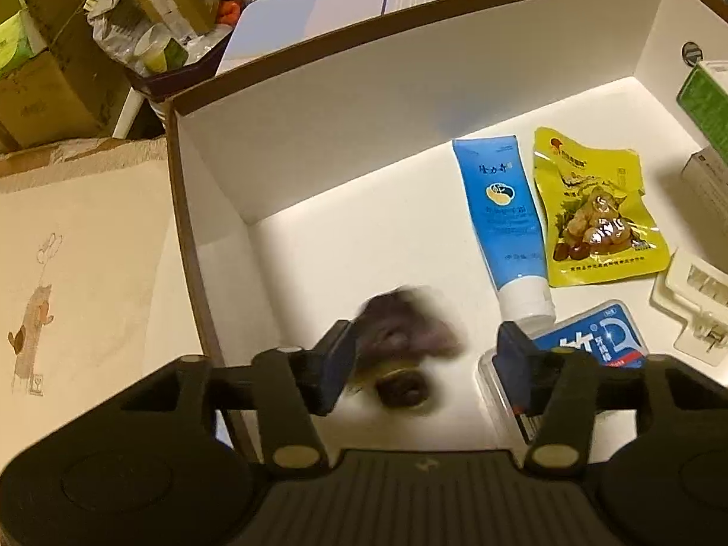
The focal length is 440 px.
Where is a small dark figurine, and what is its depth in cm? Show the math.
Location: (399, 332)
Endpoints: (372, 384), (428, 308)
Size in pixels = √((428 − 372)² + (384 − 308)²) = 94 px
Physical size ≈ 5.3 cm
Distance = focal length × physical size ÷ size in pixels = 440 × 5.3 ÷ 94 = 24.8 cm
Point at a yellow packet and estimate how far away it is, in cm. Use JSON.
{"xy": [603, 235], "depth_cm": 25.2}
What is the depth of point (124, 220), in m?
0.619
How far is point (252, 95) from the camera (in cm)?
19.8
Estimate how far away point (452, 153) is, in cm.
30.3
